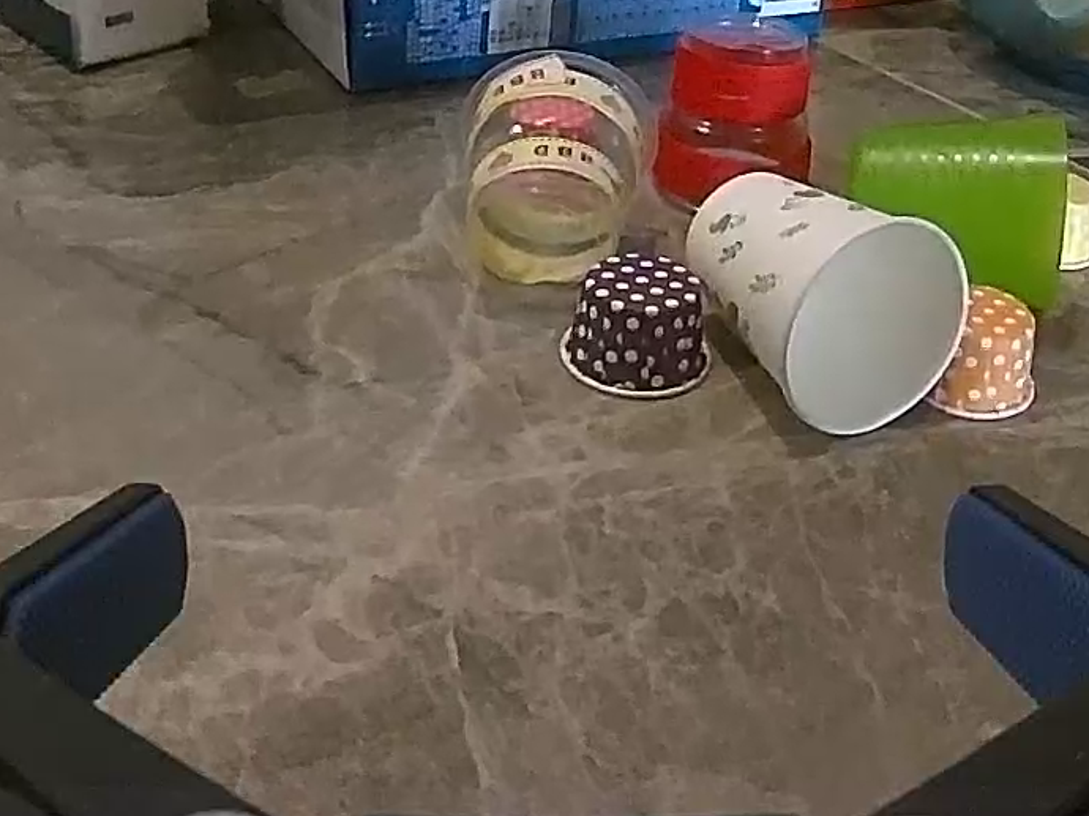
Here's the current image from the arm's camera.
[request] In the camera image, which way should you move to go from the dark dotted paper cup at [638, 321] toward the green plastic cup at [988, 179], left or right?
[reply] Right
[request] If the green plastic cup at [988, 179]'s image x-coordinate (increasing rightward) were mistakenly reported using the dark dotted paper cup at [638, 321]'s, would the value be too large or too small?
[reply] Too small
